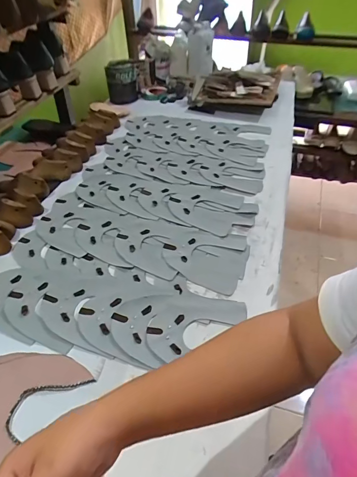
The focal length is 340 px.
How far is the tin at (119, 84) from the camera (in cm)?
126.4
